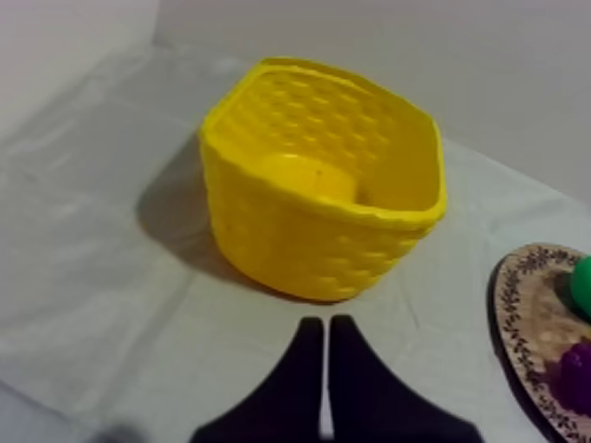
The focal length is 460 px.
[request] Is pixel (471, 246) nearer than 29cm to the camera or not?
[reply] No
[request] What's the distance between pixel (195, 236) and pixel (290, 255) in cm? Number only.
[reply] 10.8
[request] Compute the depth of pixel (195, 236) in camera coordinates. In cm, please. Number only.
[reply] 39.3
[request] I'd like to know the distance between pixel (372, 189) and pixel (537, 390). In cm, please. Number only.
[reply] 26.7
